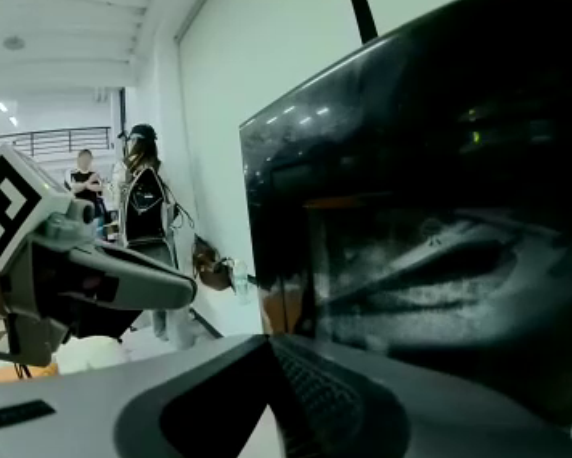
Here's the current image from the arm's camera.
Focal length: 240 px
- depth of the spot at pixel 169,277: 18 cm
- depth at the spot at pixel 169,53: 175 cm
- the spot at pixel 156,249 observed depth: 132 cm
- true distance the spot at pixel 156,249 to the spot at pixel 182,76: 157 cm
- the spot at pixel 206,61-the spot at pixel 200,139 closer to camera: the spot at pixel 206,61
